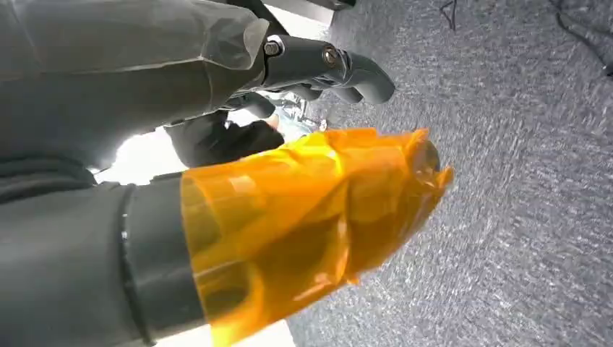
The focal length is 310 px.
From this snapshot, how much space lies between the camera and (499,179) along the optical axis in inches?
23.57

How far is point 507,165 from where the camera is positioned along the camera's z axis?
0.58 meters

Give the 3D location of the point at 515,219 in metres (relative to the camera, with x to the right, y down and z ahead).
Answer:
(0.373, 0.081, 0.564)

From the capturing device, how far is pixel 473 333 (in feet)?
2.04

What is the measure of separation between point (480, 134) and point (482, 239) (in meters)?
0.22

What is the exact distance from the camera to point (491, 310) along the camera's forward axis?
59.2cm

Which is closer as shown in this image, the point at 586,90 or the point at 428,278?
the point at 586,90

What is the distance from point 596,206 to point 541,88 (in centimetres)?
21.5

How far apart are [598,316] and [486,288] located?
6.95 inches

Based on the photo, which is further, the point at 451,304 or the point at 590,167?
the point at 451,304

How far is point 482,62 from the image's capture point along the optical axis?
2.115 ft

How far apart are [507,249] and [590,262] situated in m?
0.13

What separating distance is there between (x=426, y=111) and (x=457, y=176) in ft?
0.65

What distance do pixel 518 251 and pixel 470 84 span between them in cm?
35.5

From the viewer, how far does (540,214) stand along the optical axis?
0.53m

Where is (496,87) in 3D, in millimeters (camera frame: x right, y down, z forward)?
(369, -174, 612)

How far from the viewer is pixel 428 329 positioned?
72.9 centimetres

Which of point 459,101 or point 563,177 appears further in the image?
point 459,101

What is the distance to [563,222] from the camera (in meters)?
0.49

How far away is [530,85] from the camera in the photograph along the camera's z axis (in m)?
0.55

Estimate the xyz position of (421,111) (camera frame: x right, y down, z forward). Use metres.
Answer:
(0.285, -0.166, 0.807)
